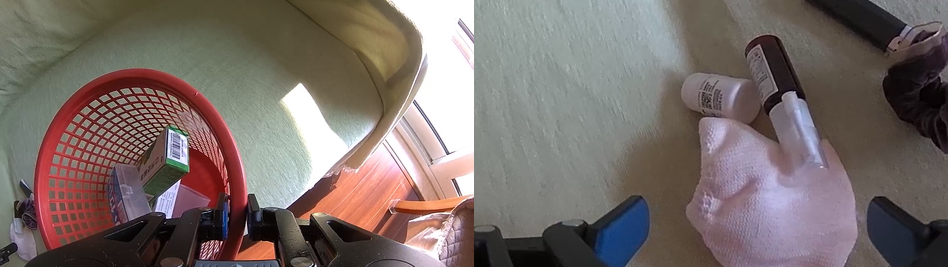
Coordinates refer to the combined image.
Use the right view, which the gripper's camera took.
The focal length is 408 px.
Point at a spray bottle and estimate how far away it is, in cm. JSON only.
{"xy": [778, 84], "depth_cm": 21.7}
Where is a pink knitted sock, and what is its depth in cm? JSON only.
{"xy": [778, 226], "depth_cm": 19.1}
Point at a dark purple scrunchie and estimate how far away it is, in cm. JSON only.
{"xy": [938, 98], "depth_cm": 20.0}
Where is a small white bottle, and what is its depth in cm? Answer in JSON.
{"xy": [721, 98], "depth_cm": 23.0}
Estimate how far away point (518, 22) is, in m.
0.27
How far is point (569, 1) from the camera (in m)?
0.28
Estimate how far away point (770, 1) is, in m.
0.27
